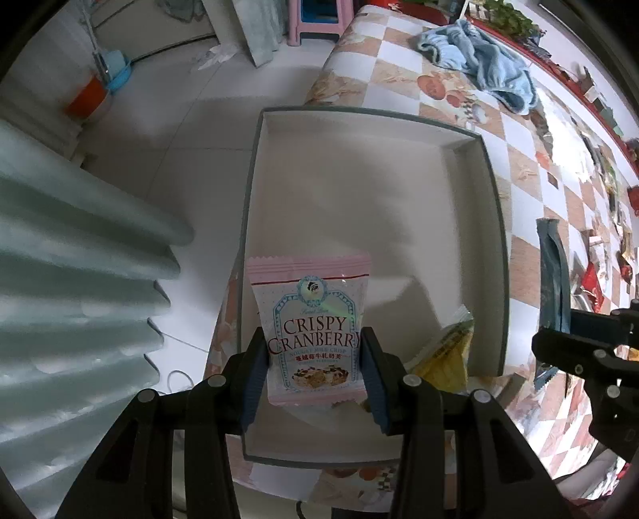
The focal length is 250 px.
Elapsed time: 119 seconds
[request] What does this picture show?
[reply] Black robot grippers work over a table with a checked cloth, one of them at a pink and white snack packet above a large pale tray.
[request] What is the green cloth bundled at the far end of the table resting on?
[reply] The cloth is blue, not green; it rests on the checked tablecloth.
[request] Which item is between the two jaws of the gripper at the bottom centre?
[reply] A Crispy Cranberry snack packet
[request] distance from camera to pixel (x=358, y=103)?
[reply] roughly 210mm
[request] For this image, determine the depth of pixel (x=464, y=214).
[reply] roughly 189mm
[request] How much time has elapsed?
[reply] 119 seconds
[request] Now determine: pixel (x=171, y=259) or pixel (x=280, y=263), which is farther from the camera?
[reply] pixel (x=171, y=259)
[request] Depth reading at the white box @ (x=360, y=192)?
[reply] roughly 193mm
